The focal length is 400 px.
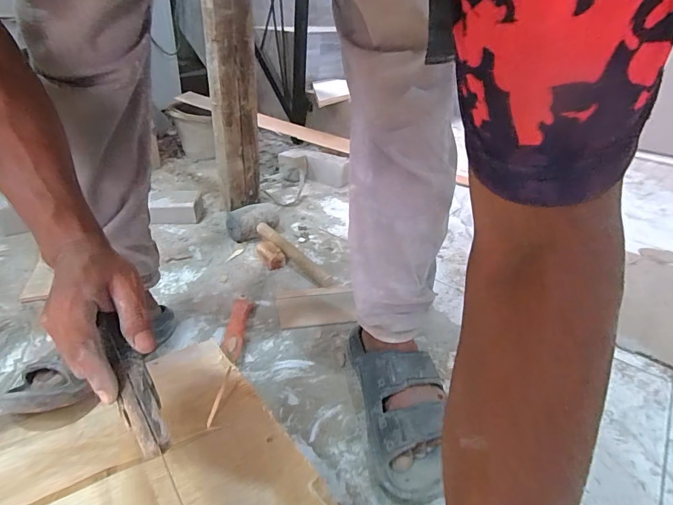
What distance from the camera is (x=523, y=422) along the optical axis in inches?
7.38

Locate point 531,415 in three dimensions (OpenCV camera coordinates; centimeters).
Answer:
(8.9, 7.5, 18.5)

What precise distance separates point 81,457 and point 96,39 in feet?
1.354

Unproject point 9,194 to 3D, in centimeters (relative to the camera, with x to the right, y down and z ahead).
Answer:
(-28.1, -5.0, 33.3)

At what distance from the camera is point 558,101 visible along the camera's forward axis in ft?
0.499

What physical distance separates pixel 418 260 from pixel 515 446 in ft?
0.994

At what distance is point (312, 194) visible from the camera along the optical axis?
110.0 cm

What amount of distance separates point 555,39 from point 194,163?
47.08 inches

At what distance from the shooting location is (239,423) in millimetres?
432

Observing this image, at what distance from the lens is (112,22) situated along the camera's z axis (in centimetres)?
38.2

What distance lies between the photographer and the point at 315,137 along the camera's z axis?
1249 mm

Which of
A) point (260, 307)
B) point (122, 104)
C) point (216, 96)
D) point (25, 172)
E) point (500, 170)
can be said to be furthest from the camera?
point (216, 96)

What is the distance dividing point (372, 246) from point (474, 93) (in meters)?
0.328

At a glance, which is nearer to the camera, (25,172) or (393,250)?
(25,172)

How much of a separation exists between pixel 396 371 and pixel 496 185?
362 millimetres

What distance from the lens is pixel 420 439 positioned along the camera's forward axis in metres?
0.458

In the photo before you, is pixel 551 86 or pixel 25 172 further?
pixel 25 172

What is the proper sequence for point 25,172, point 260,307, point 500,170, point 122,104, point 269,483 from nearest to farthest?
1. point 500,170
2. point 25,172
3. point 269,483
4. point 122,104
5. point 260,307

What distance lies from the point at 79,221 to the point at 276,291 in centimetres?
42.7

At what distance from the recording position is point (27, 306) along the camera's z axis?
64.4cm

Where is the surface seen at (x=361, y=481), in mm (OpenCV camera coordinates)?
(28, 265, 462)

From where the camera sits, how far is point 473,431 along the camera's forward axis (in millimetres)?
208

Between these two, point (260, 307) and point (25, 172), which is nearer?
point (25, 172)
